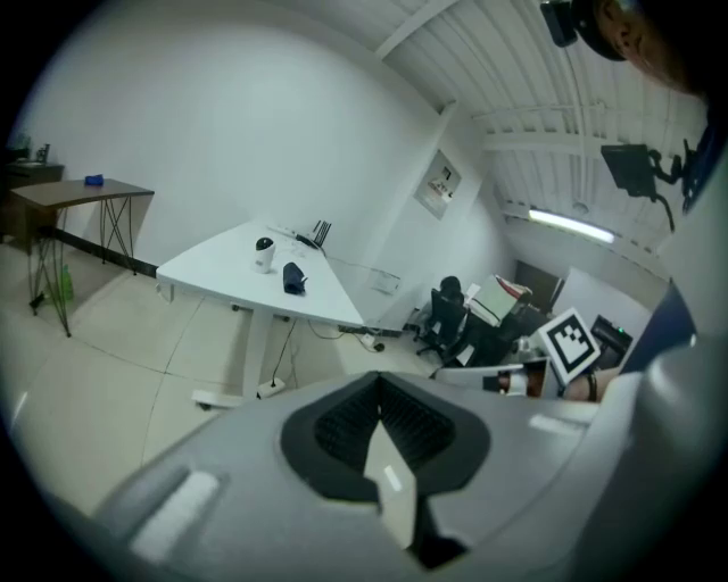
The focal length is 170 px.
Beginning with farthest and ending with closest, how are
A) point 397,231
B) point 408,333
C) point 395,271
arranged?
1. point 408,333
2. point 395,271
3. point 397,231

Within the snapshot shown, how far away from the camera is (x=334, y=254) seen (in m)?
1.608

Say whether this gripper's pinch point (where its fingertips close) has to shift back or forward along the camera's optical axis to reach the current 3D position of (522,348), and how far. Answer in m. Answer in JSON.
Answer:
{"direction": "forward", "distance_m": 0.052}

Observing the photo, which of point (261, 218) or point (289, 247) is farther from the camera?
point (261, 218)

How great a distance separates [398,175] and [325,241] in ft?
3.160

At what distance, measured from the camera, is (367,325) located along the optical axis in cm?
191.4

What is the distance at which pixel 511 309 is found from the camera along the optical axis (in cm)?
88.5

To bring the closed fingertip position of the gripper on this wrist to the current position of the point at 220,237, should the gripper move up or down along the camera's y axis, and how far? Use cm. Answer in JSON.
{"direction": "up", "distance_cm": 27.5}

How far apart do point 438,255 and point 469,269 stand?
111.8 centimetres

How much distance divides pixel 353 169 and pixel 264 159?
73.2cm

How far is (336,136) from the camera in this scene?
3.679 ft

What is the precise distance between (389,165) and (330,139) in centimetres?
58.8

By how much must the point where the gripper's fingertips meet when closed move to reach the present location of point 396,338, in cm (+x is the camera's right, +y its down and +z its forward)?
(33.9, 61.6, 212.0)

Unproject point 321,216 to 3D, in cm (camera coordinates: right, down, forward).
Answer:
(-43.0, -63.2, 139.9)

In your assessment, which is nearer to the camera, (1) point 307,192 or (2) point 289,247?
(2) point 289,247

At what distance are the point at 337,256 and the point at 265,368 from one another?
44.71 inches

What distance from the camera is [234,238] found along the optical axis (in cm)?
65.4

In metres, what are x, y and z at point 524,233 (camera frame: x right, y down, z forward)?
(2.881, -1.029, 2.466)

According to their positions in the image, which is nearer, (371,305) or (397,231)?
(397,231)

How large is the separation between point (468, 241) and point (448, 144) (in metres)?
1.416

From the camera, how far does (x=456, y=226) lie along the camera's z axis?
6.019 ft

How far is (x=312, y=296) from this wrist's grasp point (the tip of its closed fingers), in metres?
0.474

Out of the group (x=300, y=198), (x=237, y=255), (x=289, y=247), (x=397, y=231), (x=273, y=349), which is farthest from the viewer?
(x=397, y=231)

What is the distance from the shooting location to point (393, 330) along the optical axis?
7.051 feet

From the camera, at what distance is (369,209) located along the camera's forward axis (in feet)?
5.072

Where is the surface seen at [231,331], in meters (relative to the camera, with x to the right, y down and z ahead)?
(-1.014, 0.314, 1.026)

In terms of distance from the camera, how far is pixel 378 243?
1.583m
